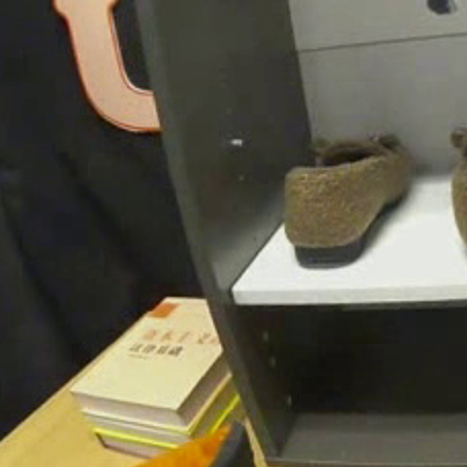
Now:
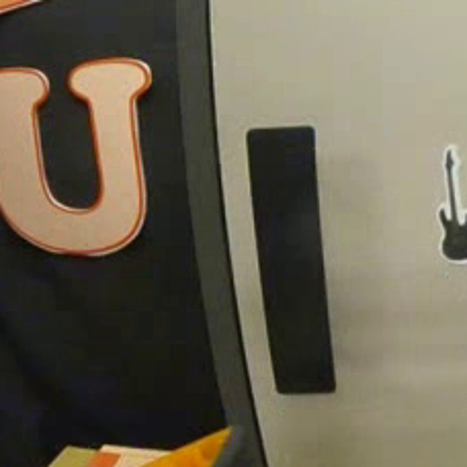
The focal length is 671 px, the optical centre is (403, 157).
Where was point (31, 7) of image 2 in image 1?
out of view
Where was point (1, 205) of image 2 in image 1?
[89, 96]
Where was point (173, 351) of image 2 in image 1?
hidden
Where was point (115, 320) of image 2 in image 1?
hidden
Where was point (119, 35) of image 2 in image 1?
out of view
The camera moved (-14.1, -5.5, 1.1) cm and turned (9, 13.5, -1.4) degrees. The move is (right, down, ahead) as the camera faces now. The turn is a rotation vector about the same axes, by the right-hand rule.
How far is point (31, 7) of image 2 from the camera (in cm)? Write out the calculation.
Match in image 1: out of view, so can't triangulate
Estimated depth ≈ 80.6 cm
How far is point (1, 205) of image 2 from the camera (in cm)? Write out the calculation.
Match in image 1: (89, 96)
Lens distortion: too large to triangulate
Estimated depth ≈ 84.5 cm
